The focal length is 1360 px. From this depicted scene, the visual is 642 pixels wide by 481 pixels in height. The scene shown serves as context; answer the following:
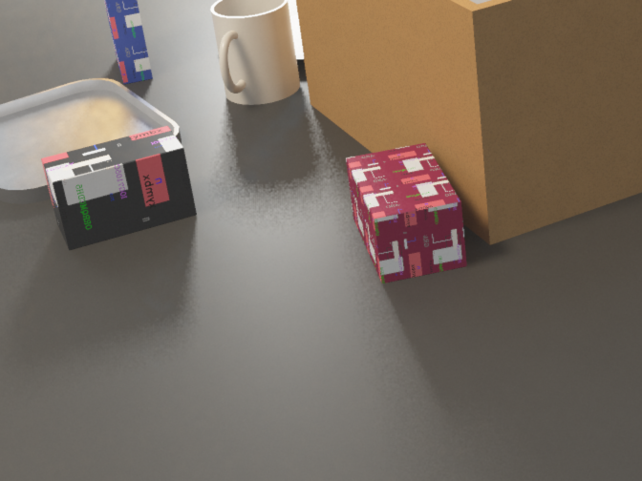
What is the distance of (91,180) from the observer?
1.28 m

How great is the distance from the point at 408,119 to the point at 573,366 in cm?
35.4

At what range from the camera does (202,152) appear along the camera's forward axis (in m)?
1.46

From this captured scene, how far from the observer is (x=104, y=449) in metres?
1.02

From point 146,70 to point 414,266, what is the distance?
0.61 meters

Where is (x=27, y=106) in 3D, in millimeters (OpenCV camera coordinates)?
(-350, -160, 1625)

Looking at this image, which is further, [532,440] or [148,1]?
[148,1]

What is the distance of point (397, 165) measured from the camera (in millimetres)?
1224

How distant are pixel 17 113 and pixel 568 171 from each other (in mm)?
714

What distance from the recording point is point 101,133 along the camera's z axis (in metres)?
1.53

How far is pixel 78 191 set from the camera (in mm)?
1279

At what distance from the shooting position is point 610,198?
124.7 cm

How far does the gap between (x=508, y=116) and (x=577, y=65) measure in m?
0.08

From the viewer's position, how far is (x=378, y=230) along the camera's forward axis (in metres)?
1.15

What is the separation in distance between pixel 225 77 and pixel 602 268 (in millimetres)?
539

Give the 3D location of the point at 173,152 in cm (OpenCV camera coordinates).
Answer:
(-14.0, -8.4, 129.6)

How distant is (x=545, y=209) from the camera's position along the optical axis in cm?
121.9

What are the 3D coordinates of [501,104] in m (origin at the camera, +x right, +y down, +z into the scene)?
(0.153, -0.116, 1.153)

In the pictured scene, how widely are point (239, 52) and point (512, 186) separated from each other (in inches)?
17.94
